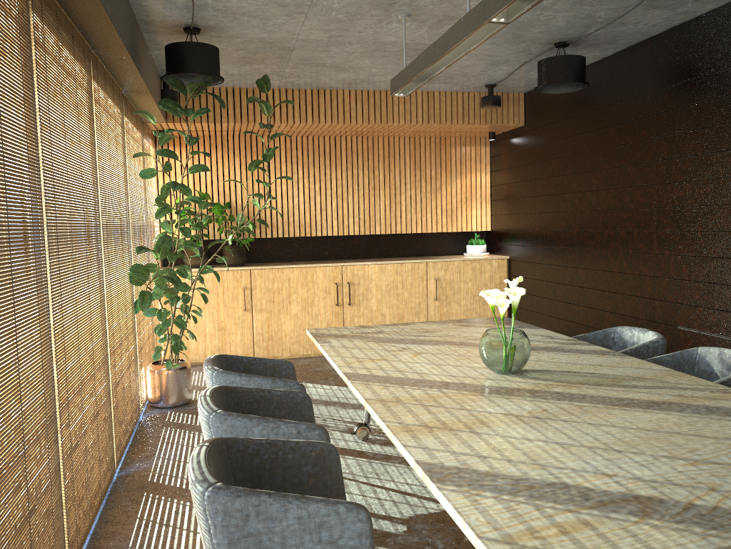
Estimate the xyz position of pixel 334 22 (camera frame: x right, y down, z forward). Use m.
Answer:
(-0.26, -2.12, 5.33)

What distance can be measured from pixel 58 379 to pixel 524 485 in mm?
2370

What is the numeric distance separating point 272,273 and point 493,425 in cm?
608

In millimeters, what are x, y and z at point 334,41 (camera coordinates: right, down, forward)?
(-289, -2162, 5890)

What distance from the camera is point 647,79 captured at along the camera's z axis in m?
6.09

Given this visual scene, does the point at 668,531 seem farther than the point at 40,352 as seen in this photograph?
No

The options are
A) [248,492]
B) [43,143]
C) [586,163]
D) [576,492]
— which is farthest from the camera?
[586,163]

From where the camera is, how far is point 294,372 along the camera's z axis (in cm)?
459

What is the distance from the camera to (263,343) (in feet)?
28.0

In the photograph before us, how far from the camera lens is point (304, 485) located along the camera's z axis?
2.78 metres

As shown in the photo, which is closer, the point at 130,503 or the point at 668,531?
the point at 668,531

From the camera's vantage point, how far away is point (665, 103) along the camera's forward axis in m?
5.85

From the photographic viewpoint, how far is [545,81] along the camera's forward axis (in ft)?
19.9

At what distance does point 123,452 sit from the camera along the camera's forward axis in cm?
503

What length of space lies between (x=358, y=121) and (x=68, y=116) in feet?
15.7

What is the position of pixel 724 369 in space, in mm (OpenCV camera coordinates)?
(2280, 606, 4023)

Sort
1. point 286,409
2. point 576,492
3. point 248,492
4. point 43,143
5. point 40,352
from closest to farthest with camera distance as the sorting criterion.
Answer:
1. point 576,492
2. point 248,492
3. point 40,352
4. point 43,143
5. point 286,409

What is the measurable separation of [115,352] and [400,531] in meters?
2.58

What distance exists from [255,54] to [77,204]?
3082mm

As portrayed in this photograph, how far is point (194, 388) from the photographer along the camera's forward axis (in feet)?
23.5

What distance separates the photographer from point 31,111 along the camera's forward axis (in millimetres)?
2960

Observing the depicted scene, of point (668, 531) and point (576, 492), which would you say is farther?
point (576, 492)

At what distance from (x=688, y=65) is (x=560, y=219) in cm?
254
